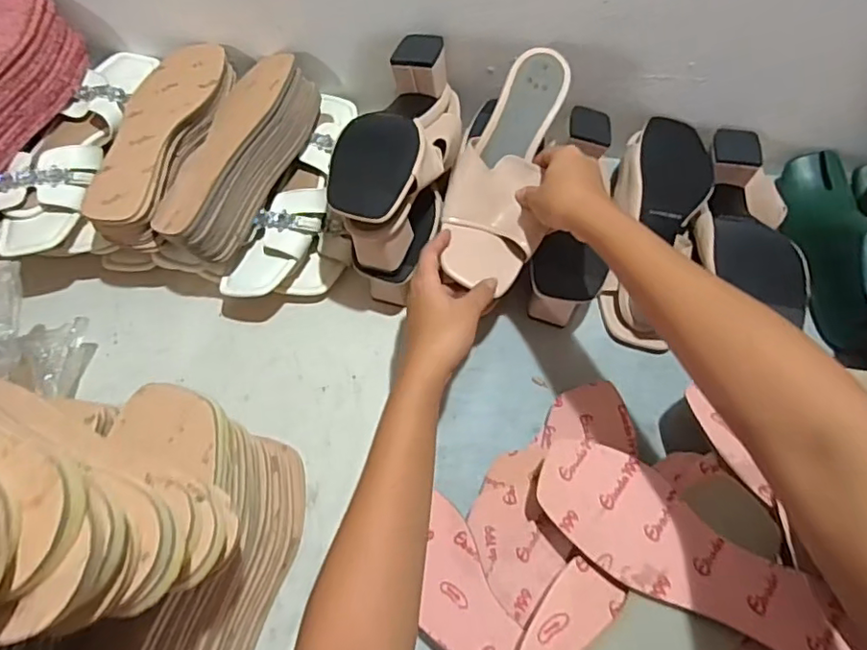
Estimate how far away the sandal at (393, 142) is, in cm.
56.7
